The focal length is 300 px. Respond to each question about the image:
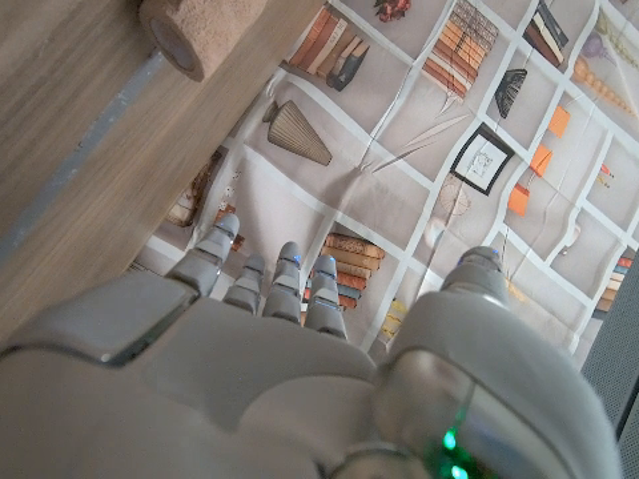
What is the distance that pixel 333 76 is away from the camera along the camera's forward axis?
540 mm

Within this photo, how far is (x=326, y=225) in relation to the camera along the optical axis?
532 millimetres

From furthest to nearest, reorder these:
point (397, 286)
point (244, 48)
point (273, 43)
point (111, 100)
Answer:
point (397, 286) > point (273, 43) > point (244, 48) > point (111, 100)

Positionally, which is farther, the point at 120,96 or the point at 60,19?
the point at 120,96

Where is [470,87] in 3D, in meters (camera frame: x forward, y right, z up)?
(0.606, 0.299, 0.279)

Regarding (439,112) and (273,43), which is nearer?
(273,43)

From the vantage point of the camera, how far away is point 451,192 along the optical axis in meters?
0.59

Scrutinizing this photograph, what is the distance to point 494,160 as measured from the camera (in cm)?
61.6

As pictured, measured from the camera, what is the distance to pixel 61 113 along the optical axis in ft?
0.58

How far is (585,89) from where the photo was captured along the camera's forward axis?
26.44 inches

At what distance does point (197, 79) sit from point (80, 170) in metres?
0.11

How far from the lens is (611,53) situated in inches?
27.18

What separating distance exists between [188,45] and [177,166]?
8.83 inches

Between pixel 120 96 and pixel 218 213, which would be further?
pixel 218 213

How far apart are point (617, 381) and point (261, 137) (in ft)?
4.45

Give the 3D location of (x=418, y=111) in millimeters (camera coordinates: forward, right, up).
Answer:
(579, 188, 226)

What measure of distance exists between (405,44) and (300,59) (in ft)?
0.69

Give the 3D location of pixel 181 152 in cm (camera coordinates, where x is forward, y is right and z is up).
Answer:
(36.8, -17.3, 10.0)

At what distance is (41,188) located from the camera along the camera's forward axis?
19.7cm

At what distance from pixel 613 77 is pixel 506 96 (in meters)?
0.28

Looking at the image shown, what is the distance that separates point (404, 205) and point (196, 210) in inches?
14.43

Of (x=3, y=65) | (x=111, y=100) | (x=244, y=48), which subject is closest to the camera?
(x=3, y=65)

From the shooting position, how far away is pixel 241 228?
0.49 m
